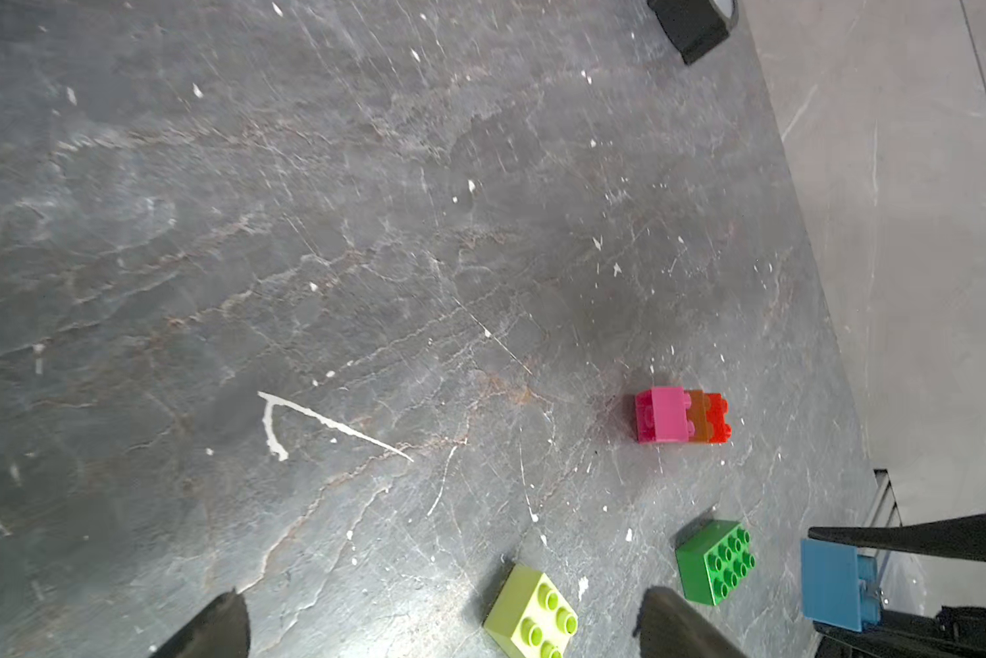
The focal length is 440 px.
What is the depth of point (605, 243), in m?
0.311
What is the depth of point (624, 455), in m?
0.286
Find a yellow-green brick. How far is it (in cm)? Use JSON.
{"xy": [532, 622], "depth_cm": 19.3}
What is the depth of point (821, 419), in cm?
52.1
